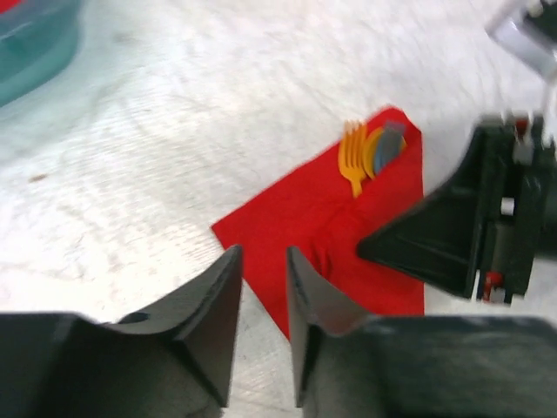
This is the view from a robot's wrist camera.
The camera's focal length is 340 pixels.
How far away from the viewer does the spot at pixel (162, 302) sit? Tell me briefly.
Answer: Approximately 86 mm.
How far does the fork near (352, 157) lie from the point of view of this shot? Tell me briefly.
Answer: Depth: 285 mm.
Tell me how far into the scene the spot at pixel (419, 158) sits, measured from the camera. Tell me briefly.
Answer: The spot at pixel (419, 158) sits about 291 mm away.
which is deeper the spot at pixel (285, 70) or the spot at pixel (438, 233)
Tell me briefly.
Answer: The spot at pixel (285, 70) is further.
